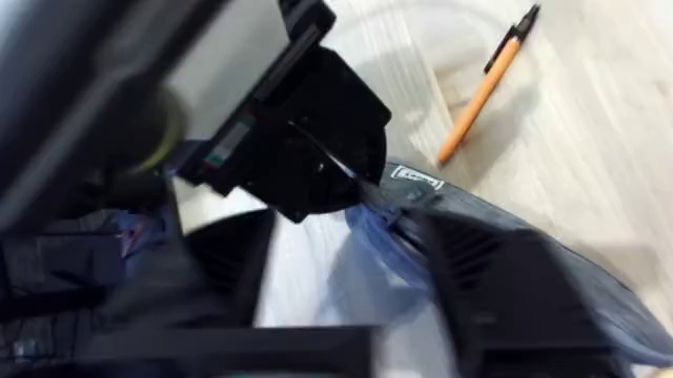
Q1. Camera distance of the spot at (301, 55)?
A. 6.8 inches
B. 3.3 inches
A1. A

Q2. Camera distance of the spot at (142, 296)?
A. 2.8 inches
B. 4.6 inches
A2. B

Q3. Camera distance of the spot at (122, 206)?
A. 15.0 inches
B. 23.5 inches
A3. A

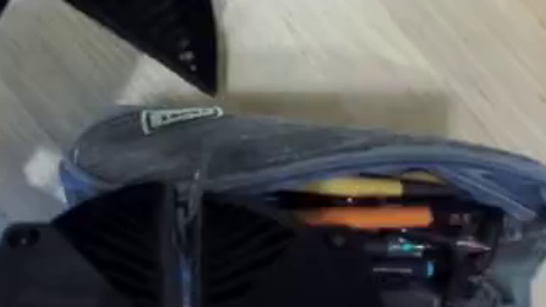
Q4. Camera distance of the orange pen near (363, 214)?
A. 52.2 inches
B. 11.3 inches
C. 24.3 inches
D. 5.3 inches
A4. B

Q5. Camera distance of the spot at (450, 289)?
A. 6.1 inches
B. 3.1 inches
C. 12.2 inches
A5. C

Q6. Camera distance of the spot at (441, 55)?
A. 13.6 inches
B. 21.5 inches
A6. A

